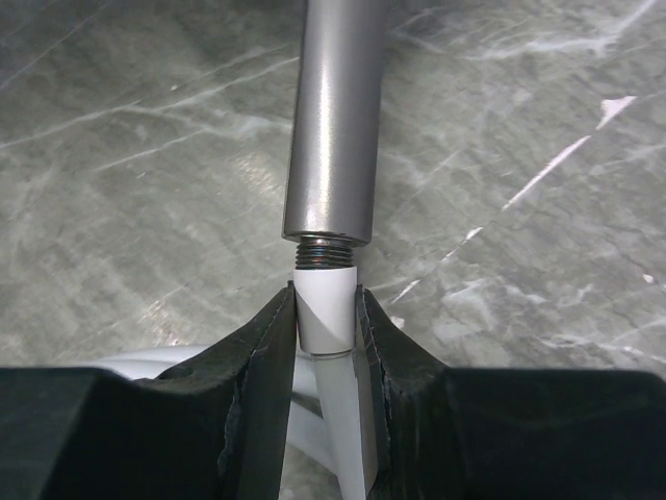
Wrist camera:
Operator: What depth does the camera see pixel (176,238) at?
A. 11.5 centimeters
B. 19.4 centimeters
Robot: B
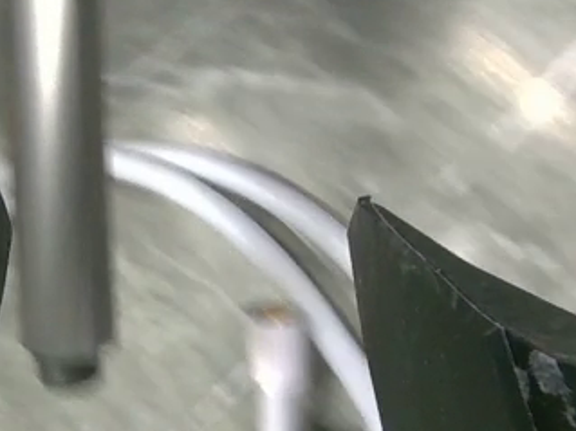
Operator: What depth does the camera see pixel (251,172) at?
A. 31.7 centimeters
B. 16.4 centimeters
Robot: A
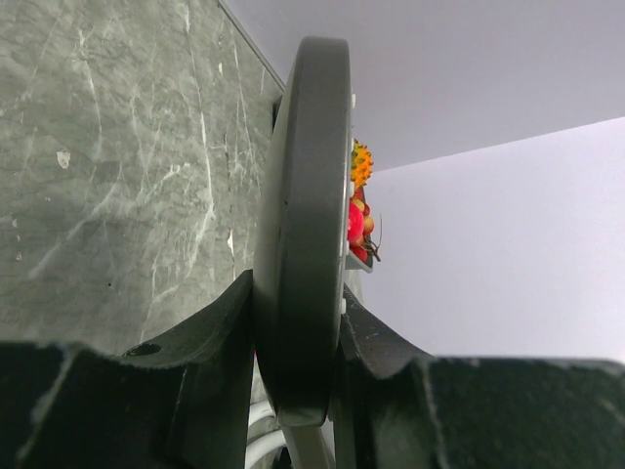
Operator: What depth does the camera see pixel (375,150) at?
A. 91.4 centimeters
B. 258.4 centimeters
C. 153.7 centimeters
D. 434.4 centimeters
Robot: A
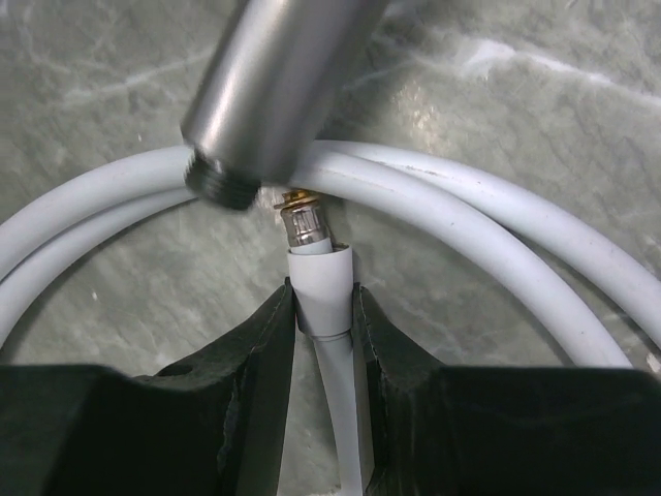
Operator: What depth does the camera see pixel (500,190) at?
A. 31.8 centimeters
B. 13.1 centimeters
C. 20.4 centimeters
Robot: B
